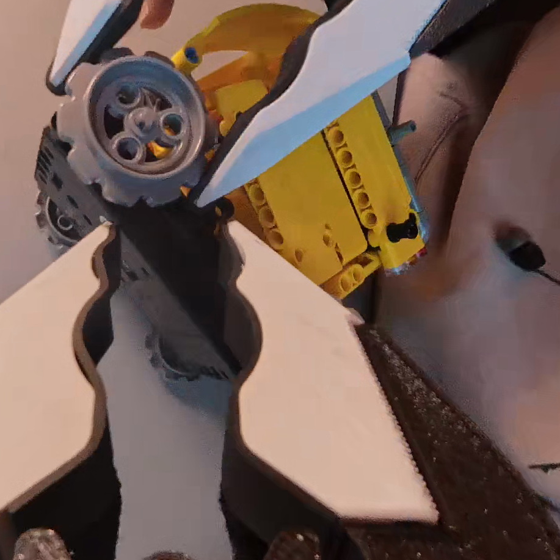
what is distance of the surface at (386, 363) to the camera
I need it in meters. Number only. 0.093
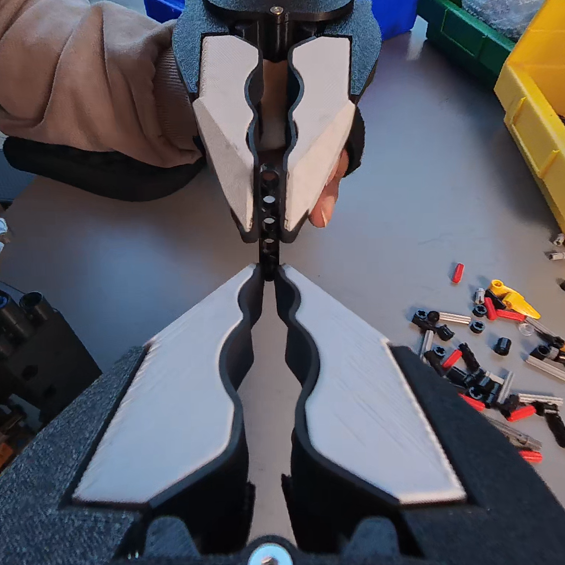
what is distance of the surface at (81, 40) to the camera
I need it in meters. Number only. 0.295
